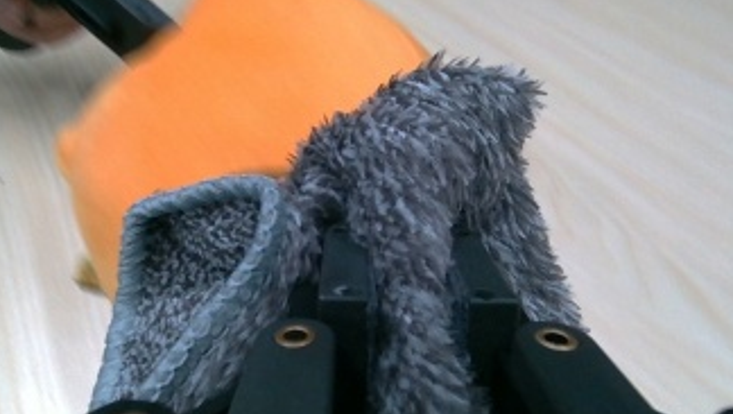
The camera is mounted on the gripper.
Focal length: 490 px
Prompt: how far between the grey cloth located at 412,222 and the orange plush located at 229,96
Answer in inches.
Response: 2.3

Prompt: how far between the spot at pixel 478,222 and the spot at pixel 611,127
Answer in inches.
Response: 8.1

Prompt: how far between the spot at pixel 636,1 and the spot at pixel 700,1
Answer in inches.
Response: 1.8

